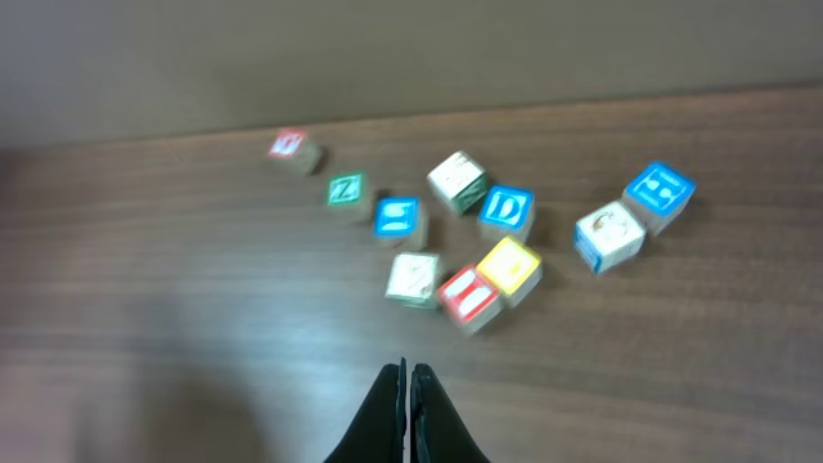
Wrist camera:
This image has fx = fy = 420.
Jaw opening for the yellow block @ [509, 263]? Reply in plain English.
The width across the yellow block @ [509, 263] works out to 28 millimeters.
Guess how far the yellow block @ [509, 263] is from the lens. Reply in plain English.
The estimated depth of the yellow block @ [509, 263] from the camera is 269 millimeters.
Determine the physical width of the blue block @ [395, 223]. Reply in plain English.
To grasp the blue block @ [395, 223], the gripper must open about 32 millimeters.
between the cube @ [659, 192] and the blue block @ [395, 223] which is further from camera
Reply in plain English.
Comparing how far the cube @ [659, 192] and the blue block @ [395, 223] are from the camera, the farther is the blue block.
